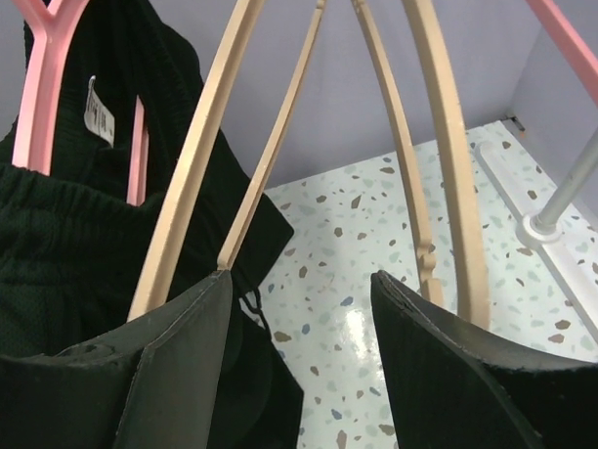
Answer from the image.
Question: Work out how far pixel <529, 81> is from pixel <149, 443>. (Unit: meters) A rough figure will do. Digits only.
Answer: 0.81

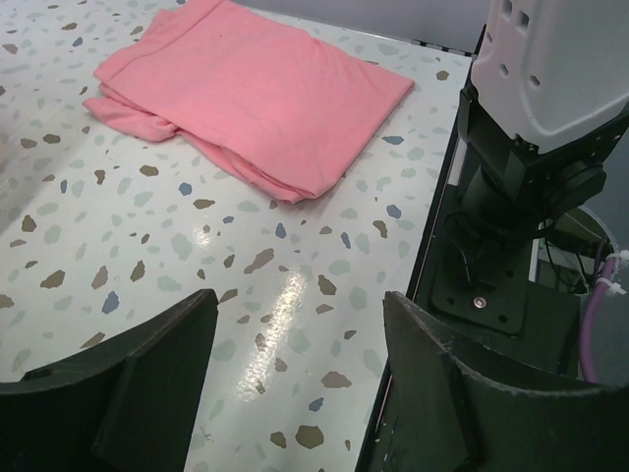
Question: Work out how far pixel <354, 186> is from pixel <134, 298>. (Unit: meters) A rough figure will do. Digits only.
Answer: 0.22

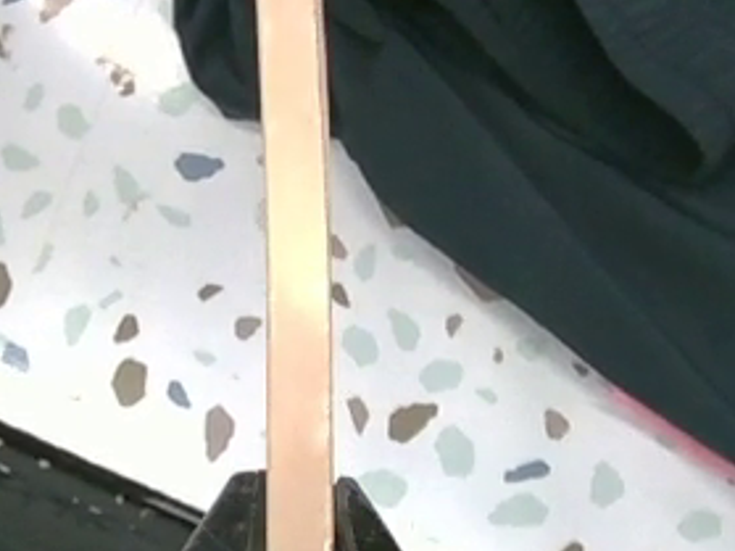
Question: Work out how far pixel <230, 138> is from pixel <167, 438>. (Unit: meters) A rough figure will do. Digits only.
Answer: 0.12

